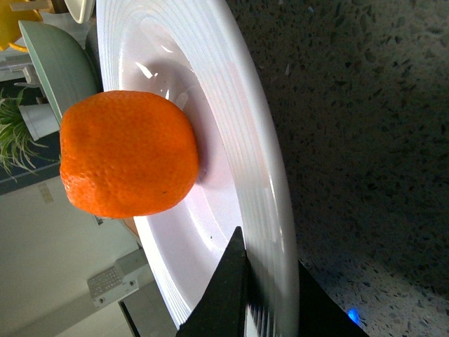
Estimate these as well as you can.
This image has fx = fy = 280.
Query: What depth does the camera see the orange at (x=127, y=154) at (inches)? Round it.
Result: 5 in
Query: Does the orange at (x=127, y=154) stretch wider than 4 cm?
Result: Yep
